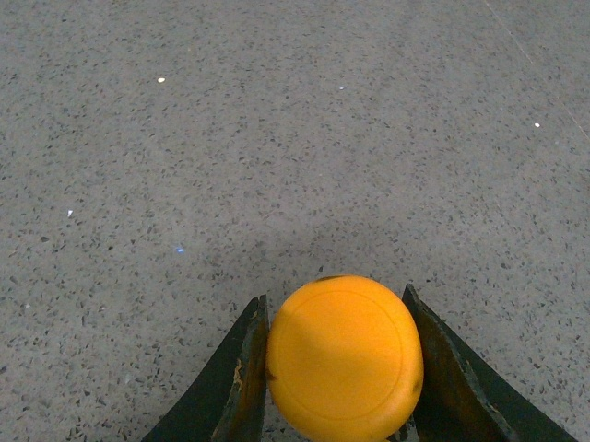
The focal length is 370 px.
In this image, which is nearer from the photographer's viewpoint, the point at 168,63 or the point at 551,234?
the point at 551,234

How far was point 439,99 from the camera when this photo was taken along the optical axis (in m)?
0.252

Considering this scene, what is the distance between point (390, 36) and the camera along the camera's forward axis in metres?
0.283

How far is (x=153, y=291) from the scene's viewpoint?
168 millimetres

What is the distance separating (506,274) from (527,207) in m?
0.050

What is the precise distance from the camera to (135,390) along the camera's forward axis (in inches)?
5.83

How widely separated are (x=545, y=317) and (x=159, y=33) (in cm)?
29.5

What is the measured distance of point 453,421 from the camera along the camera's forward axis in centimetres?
6.7

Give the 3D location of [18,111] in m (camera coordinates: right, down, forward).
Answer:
(-0.158, -0.066, 0.209)

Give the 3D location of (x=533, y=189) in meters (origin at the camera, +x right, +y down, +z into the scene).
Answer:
(0.145, -0.023, 0.222)

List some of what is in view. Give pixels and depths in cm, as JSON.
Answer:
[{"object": "yellow button", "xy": [343, 357], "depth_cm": 8.0}]

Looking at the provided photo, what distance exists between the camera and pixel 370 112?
239 mm

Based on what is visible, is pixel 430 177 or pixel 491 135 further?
pixel 491 135

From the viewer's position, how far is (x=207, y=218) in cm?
18.9

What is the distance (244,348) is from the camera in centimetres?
7.5

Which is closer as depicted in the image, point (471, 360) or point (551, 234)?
point (471, 360)

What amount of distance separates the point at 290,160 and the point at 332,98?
2.43 inches

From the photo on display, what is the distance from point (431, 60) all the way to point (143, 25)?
0.693ft
